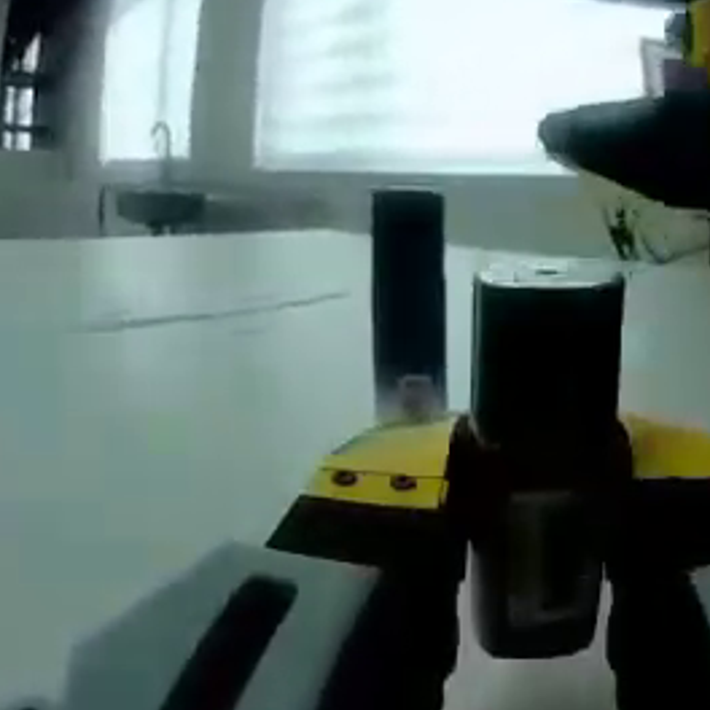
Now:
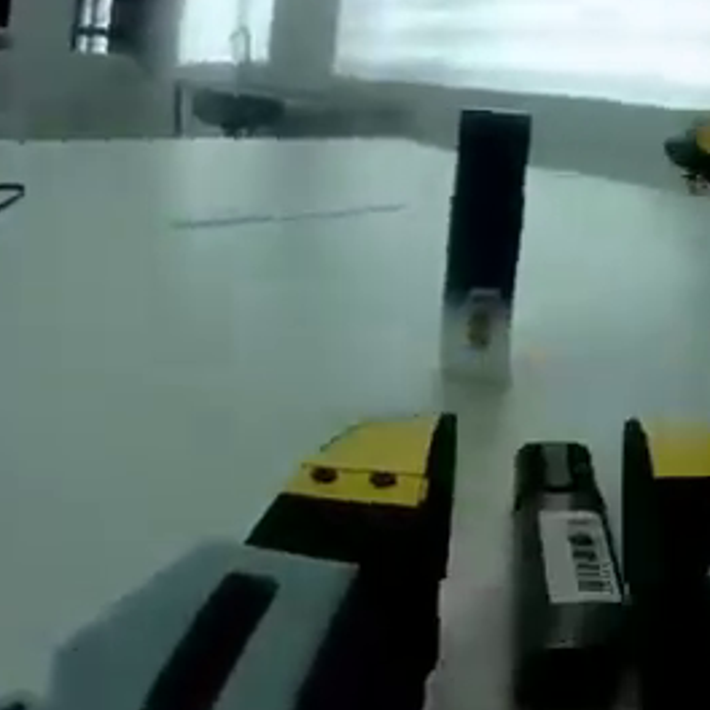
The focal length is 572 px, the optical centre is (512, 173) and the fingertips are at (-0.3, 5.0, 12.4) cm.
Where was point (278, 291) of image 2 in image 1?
[210, 385]
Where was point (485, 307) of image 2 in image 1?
[417, 393]
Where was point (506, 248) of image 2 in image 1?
[431, 325]
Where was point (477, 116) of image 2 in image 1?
[390, 197]
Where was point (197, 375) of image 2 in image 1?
[136, 472]
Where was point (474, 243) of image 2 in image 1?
[398, 322]
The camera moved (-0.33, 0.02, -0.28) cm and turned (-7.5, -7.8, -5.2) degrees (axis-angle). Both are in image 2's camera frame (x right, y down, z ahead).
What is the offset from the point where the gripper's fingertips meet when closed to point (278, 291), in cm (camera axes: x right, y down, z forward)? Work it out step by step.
Same point in image 1: (210, 385)
Lens distortion: too large to triangulate
Estimated depth: about 32.8 cm
Right of the camera: about -14.5 cm
Down from the camera: about 7.4 cm
From the fingertips = (right, down, depth) - fingertips = (-14.5, 7.4, 32.8) - (-0.3, 5.0, 12.4) = (-14.2, 2.4, 20.4) cm
Between the fingers? no
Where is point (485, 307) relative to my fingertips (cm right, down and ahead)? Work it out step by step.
Same point in image 1: (417, 393)
Lens distortion: too large to triangulate
Estimated depth: about 23.5 cm
Right of the camera: about -1.1 cm
Down from the camera: about 5.7 cm
From the fingertips = (right, down, depth) - fingertips = (-1.1, 5.7, 23.5) - (-0.3, 5.0, 12.4) = (-0.8, 0.7, 11.1) cm
Between the fingers? no
